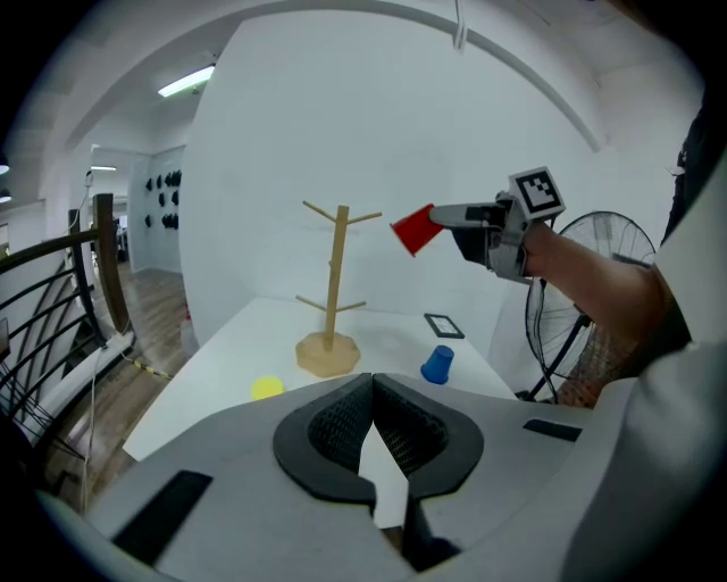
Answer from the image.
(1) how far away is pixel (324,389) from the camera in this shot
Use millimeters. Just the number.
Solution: 83
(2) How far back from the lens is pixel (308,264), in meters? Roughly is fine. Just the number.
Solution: 0.59
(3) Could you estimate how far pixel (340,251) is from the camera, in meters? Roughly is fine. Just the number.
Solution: 0.32
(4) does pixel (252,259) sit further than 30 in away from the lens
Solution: nope
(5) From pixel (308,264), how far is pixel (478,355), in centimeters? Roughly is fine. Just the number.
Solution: 67
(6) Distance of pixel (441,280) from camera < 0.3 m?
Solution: nope
